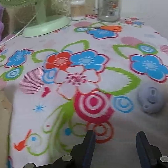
How far is the toothpick jar near (77,10) to the spot at (80,73)? Answer in a sentence.
Answer: The real-world distance between the toothpick jar near (77,10) and the spot at (80,73) is approximately 335 millimetres.
Tell me the distance from the camera to the toothpick jar near (77,10). Answer in a sentence.
Answer: The depth of the toothpick jar near (77,10) is 422 millimetres.
Taking depth into account, what's the distance between the spot at (57,74) and the spot at (164,3)? Answer in a sentence.
Answer: From the spot at (57,74) to the spot at (164,3) it is 619 millimetres.
What is the distance between the camera and the spot at (137,15)? Answer in a sentence.
Answer: Looking through the camera, the spot at (137,15) is about 512 millimetres away.
How far off is the spot at (80,73) from whoever took this picture? Answer in a sentence.
Answer: The spot at (80,73) sits 205 millimetres from the camera.
Give an estimate of the distance between the spot at (137,15) and the spot at (16,32). Answer in a sentence.
Answer: A straight line from the spot at (137,15) to the spot at (16,32) would be 531 millimetres long.
Need depth of the spot at (16,32) from the camera. Answer in a sentence.
Answer: The spot at (16,32) has a depth from the camera of 456 millimetres.
how far away is the spot at (60,14) from the camera in this shot
Answer in a sentence.
Answer: The spot at (60,14) appears at a camera distance of 491 millimetres.
